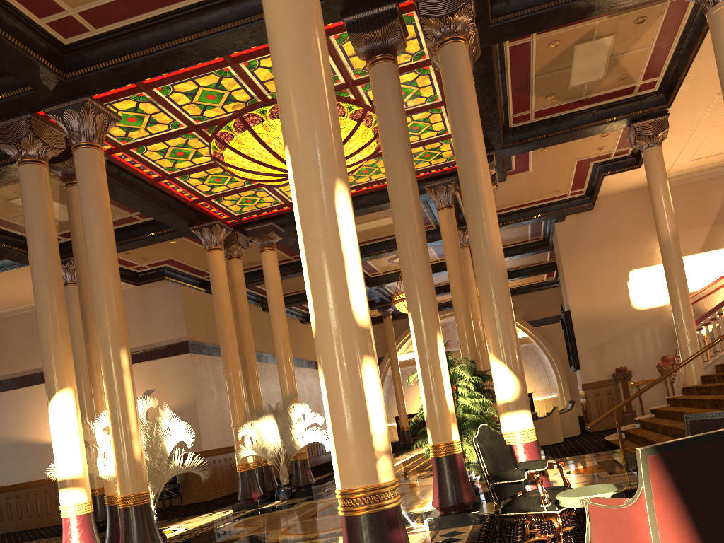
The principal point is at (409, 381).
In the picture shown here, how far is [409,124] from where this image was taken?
412 inches

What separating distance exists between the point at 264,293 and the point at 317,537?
14413 millimetres

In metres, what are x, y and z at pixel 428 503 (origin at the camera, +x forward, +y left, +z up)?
(8.77, -0.28, -1.75)

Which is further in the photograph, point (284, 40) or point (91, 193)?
point (91, 193)

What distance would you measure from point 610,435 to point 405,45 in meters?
8.38

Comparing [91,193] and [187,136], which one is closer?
[91,193]

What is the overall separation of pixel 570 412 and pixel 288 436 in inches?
299

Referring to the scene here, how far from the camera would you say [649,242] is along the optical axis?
54.8ft

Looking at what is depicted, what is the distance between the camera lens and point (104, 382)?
7629 millimetres

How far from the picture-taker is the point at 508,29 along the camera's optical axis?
25.6 ft

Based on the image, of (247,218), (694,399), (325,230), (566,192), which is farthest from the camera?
(566,192)

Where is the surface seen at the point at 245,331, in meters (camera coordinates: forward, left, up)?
(13.34, 3.59, 1.08)

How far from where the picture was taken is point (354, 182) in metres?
12.6

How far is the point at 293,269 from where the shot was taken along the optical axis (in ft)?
57.7

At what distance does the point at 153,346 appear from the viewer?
1680 centimetres

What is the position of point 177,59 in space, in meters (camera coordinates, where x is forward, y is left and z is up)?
(7.24, 2.80, 3.79)

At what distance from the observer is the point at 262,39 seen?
7.16 m

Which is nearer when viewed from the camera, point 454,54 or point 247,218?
point 454,54

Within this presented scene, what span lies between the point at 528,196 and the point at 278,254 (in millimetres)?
6697

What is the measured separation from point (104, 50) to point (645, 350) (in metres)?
14.1

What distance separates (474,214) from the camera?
6.80 metres

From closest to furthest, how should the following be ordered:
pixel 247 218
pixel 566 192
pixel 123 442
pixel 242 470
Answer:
1. pixel 123 442
2. pixel 242 470
3. pixel 247 218
4. pixel 566 192

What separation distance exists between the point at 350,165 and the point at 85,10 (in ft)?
15.4
